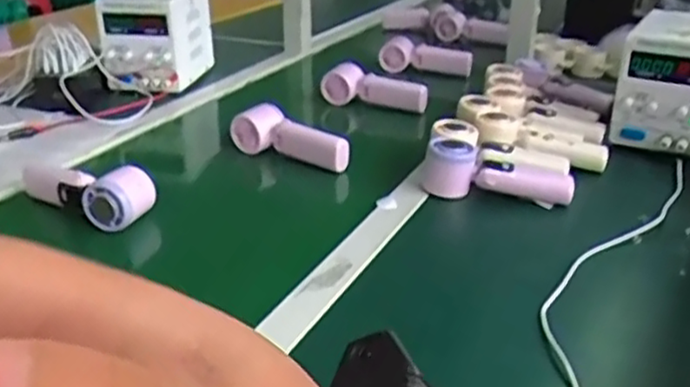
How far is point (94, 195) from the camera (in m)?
0.74
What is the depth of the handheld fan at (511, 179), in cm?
80.1
